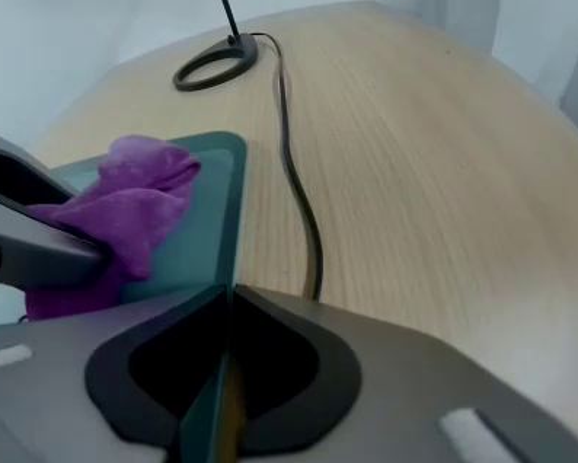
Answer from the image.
Find the distance between the point at [216, 181] and the camera. [centimetres] Tell me briefly. -> It's roughly 15.9cm from the lens.
Find the distance between the point at [213, 89] and the camera. [centimetres] Tell me briefly. -> It's roughly 24.6cm from the lens.
Find the distance between the point at [80, 124] and the camera. [centimetres] Tell me briefly. -> It's roughly 26.6cm from the lens.
Find the distance between the point at [156, 67] and the camera. [centimetres] Tell me briefly. -> It's roughly 34.8cm from the lens.
Find the distance between the point at [144, 47] and the camera. [centimetres] Tell me briefly. -> It's roughly 45.2cm from the lens.
Find the distance between the point at [259, 144] and the camera. [centimetres] Tell me briefly. -> It's roughly 18.1cm from the lens.
the depth at the point at [223, 108]? [centimetres] Tell me briefly. -> Estimated at 21.8cm.
How far apart are the point at [80, 124] and the point at [156, 67] in real space, point to point? [centimetres] Tell me briefly. -> roughly 22.1cm
